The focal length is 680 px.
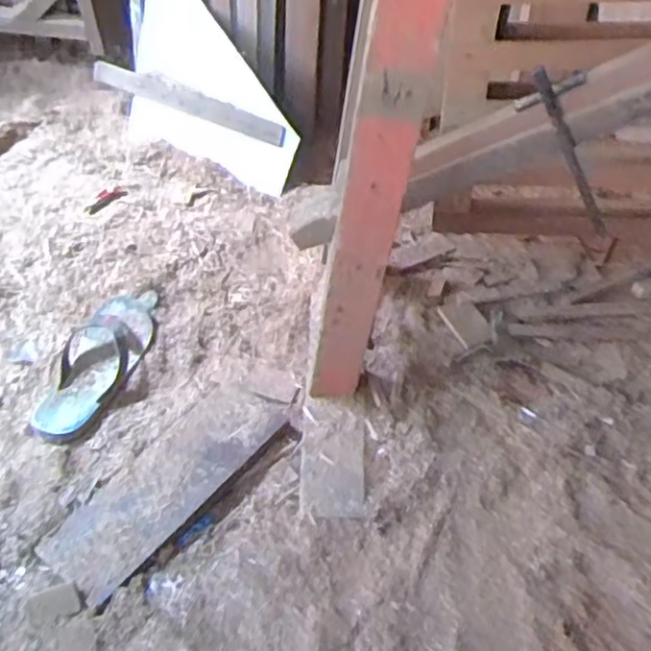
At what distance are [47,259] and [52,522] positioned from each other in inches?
19.44

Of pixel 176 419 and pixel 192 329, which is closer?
pixel 176 419

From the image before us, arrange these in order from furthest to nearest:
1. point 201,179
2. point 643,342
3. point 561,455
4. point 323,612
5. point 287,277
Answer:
point 201,179 → point 287,277 → point 643,342 → point 561,455 → point 323,612

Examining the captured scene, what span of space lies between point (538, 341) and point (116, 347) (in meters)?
0.64

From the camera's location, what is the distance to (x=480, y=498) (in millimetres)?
880

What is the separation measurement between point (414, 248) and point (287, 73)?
40.3cm

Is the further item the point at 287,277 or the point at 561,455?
the point at 287,277

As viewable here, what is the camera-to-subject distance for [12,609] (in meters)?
0.79

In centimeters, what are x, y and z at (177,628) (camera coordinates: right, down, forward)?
(-16.8, 34.3, 77.2)

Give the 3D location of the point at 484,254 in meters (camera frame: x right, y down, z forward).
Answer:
(0.272, -0.121, 1.167)

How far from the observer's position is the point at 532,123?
30.37 inches

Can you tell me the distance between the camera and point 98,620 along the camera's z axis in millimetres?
771

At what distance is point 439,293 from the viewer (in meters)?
1.11

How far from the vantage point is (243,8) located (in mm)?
1228

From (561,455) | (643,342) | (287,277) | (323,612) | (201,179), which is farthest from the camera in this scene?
(201,179)

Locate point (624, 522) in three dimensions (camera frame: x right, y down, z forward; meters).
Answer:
(0.374, 0.247, 0.851)

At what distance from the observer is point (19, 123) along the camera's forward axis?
1406 mm

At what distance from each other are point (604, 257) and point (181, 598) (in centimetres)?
82.8

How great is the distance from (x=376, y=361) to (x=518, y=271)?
30.3 cm

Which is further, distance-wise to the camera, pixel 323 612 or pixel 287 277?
pixel 287 277

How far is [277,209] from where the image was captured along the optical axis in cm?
126.8

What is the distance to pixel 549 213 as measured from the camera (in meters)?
1.06

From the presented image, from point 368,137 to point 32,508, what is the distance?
609 millimetres
